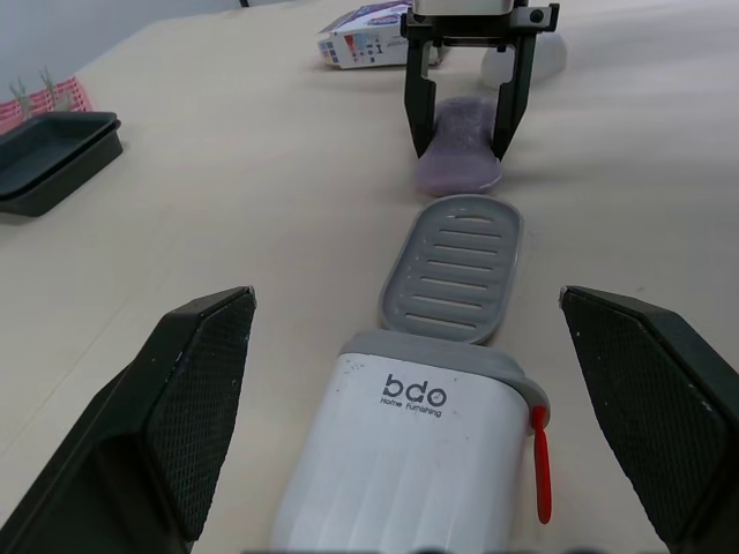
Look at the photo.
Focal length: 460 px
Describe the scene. A white container with a grey top and a red item at its side stands on a pale surface, near a slotted grey dish. Beyond the dish, a second black gripper is at a purple object, with a printed box and a whitish object behind it. A dark tray and a pink basket are at the left, and black gripper fingers frame the view.
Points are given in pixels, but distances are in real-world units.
Measure the straight-line distance from point [413, 438] to point [629, 346]. Reply in plain English. Straight-line distance, point [413, 438] to point [629, 346]: 6.5 cm.
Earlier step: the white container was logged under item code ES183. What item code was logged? Item code ES183
Would you say the case seen at [405, 461] or point [492, 27] is farther from the camera? Reply in plain English. Between the case seen at [405, 461] and point [492, 27], the object deeper in the scene is point [492, 27].
Roughly how far is point [350, 28] from the case seen at [405, 461] in the actual scene? Reply in plain English. Measured point to point, point [350, 28] and the case seen at [405, 461] are 36.2 cm apart.
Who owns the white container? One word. Unknown
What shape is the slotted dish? It is an elongated rectangle with rounded ends.
